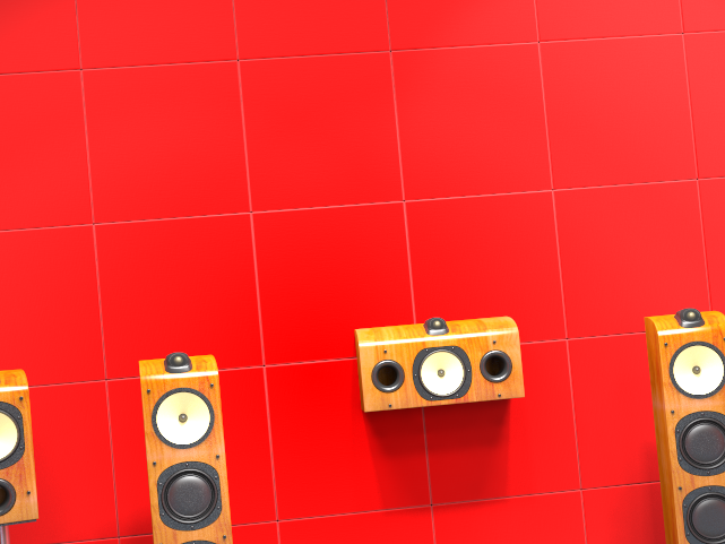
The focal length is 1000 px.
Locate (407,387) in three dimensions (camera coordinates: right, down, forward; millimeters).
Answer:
(137, 350, 3022)

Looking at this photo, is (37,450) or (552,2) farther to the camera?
(552,2)

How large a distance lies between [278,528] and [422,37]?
1675 millimetres

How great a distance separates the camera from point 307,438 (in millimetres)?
3222

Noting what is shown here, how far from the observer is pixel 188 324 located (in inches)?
128

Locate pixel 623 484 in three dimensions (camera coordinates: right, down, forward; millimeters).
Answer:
(865, 703, 3250)

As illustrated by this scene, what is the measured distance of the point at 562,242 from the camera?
3.32 meters

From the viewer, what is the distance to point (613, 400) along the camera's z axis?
327cm

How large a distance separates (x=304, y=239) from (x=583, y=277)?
930 millimetres

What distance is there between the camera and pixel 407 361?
119 inches

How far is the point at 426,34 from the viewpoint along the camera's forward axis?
3.37m

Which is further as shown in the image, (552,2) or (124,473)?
(552,2)

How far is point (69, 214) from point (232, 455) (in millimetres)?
927

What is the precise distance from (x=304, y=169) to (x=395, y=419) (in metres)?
0.87

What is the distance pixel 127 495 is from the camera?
3180 millimetres

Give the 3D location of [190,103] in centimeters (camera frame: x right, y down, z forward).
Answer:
(-55, -54, 332)

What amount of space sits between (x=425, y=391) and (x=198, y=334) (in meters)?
0.77

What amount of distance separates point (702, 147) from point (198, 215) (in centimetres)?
170

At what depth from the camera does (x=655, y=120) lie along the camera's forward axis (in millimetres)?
3378

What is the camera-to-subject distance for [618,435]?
3.26 m
